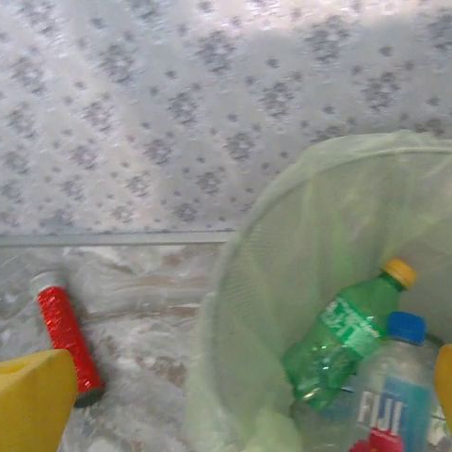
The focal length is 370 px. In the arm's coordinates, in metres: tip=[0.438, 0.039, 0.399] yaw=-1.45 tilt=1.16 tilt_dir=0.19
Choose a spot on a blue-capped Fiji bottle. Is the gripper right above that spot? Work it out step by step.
Blue-capped Fiji bottle: pixel (392, 400)
Where the gripper would land: below the image
Offset right in the image ≈ 0.070 m
Offset up in the image ≈ 0.047 m
Image right, in the arm's axes = (cos(yaw), sin(yaw)) = (cos(-1.45), sin(-1.45)) = (0.121, -0.993)
Image up, in the arm's axes = (-sin(yaw), cos(yaw)) = (0.993, 0.121)
Move = offset right × image right + offset up × image up = 0.070 × (0.121, -0.993) + 0.047 × (0.993, 0.121) = (0.055, -0.064) m
Target = tip + move = (0.438, 0.039) + (0.055, -0.064) = (0.493, -0.025) m
Distance to move = √(0.055² + (-0.064)²) = 0.084 m
Lined up (within 0.02 m)? 0.084 ≥ 0.02, so no
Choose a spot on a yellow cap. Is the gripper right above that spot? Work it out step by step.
Yellow cap: pixel (401, 273)
Where the gripper would land: below the image
Offset right in the image ≈ 0.107 m
Offset up in the image ≈ 0.157 m
Image right, in the arm's axes = (cos(yaw), sin(yaw)) = (cos(-1.45), sin(-1.45)) = (0.121, -0.993)
Image up, in the arm's axes = (-sin(yaw), cos(yaw)) = (0.993, 0.121)
Move = offset right × image right + offset up × image up = 0.107 × (0.121, -0.993) + 0.157 × (0.993, 0.121) = (0.169, -0.087) m
Target = tip + move = (0.438, 0.039) + (0.169, -0.087) = (0.607, -0.048) m
Distance to move = √(0.169² + (-0.087)²) = 0.190 m
Lined up (within 0.02 m)? 0.190 ≥ 0.02, so no
